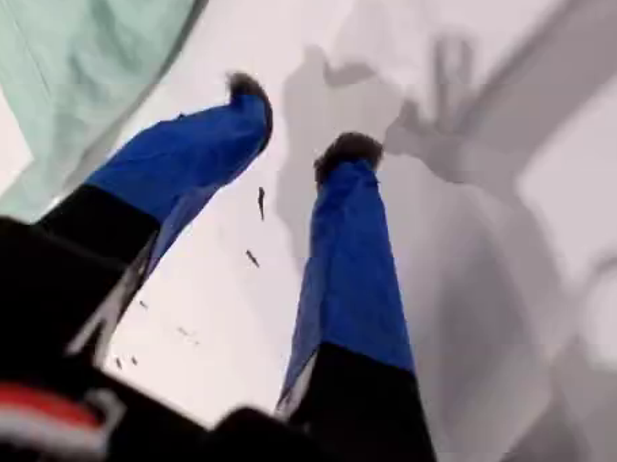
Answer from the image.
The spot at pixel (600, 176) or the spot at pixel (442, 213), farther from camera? The spot at pixel (442, 213)
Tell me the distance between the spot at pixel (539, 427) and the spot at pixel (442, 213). 0.06 metres
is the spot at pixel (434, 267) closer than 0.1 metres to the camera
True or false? False
